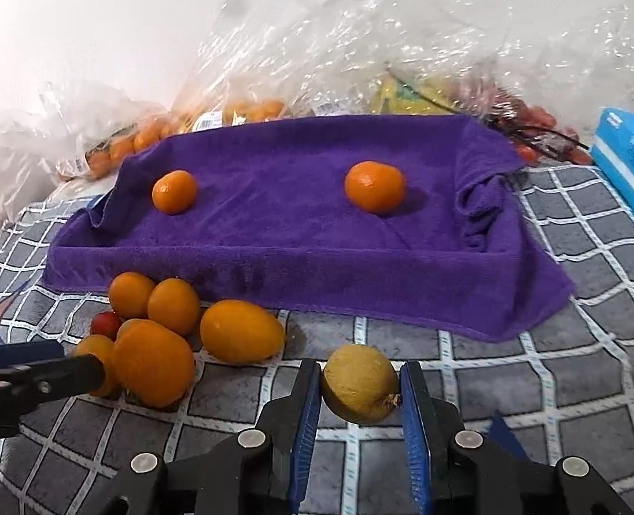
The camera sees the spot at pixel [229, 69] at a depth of 40.0 centimetres.
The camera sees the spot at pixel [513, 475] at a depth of 5.6 centimetres.
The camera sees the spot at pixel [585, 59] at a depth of 28.3 centimetres.
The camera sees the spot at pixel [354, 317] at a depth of 18.3 centimetres.
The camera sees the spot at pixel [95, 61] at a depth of 46.5 centimetres.
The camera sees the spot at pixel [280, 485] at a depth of 6.4 centimetres.
